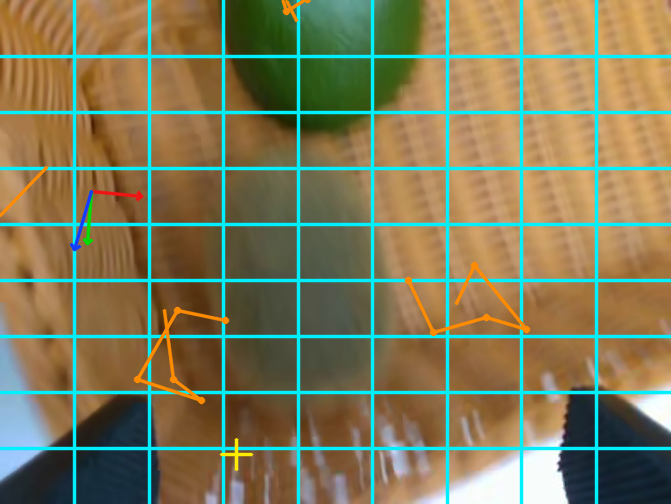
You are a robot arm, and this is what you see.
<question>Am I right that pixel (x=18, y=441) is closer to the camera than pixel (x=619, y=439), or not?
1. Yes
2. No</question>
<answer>2. No</answer>
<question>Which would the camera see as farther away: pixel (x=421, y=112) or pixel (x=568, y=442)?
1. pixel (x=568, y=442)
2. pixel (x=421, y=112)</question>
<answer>2. pixel (x=421, y=112)</answer>
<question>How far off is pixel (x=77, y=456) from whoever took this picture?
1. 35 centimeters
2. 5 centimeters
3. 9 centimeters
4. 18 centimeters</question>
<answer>3. 9 centimeters</answer>
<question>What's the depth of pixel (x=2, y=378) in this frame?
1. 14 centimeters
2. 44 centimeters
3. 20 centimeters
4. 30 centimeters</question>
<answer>3. 20 centimeters</answer>
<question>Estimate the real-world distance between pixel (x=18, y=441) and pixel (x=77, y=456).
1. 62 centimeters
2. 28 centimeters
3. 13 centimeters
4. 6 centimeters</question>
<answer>3. 13 centimeters</answer>
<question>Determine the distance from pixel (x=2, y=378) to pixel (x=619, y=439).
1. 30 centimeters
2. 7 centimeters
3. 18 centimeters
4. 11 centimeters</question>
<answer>3. 18 centimeters</answer>
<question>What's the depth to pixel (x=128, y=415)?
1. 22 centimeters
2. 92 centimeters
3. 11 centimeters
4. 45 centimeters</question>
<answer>3. 11 centimeters</answer>
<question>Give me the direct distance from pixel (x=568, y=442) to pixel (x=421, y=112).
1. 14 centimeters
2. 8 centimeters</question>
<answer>1. 14 centimeters</answer>
